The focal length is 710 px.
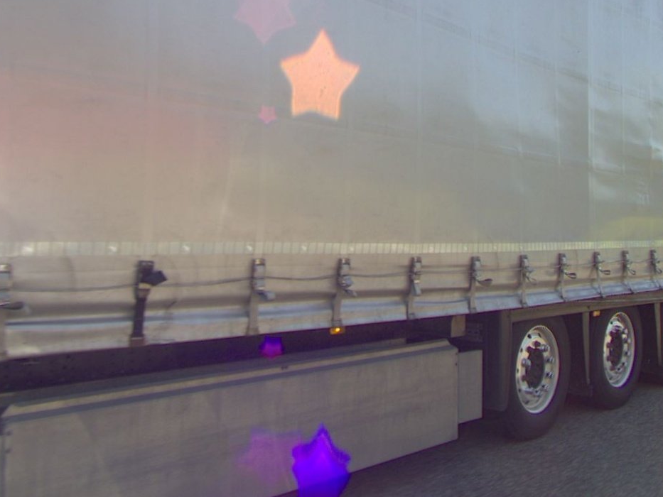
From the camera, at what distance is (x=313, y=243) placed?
10.5ft

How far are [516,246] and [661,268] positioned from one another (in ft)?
8.01

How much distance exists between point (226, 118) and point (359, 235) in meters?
0.89

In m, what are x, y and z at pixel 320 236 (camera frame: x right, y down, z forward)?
(-0.05, -0.06, 3.23)

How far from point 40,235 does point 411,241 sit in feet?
6.34

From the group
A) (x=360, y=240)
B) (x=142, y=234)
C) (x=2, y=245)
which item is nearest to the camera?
(x=2, y=245)

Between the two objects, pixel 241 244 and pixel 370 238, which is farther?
pixel 370 238

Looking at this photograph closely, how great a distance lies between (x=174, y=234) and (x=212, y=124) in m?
0.49

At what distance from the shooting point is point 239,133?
9.75 feet

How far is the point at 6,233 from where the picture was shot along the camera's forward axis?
2294mm

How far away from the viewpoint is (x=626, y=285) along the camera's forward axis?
5.76 metres

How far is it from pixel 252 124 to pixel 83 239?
0.92 metres

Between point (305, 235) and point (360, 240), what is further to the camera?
point (360, 240)

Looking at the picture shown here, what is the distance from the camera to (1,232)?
2.19m

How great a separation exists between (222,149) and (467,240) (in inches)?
68.7

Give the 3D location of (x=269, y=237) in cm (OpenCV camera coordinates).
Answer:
(-27, -5, 300)

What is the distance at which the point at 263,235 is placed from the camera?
9.83 ft

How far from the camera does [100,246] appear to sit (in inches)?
97.5

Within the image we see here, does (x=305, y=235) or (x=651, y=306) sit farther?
(x=651, y=306)

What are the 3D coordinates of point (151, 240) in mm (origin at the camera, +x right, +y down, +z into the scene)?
(-680, -29, 2596)

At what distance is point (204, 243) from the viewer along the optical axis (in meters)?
2.77

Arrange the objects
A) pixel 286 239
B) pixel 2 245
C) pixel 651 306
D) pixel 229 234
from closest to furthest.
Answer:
pixel 2 245 < pixel 229 234 < pixel 286 239 < pixel 651 306

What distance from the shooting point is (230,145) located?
2957mm
